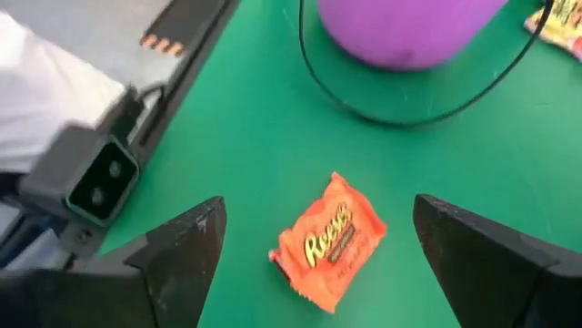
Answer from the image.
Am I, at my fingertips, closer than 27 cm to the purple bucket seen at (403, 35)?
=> Yes.
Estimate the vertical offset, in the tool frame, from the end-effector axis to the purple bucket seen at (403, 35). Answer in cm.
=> Up 6.7 cm.
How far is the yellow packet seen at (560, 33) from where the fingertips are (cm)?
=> 38.3 cm.
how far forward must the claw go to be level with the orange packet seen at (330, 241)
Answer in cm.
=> 5.5 cm.
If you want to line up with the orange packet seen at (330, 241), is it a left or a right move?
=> Right.
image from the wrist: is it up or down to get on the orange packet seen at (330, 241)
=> Down.
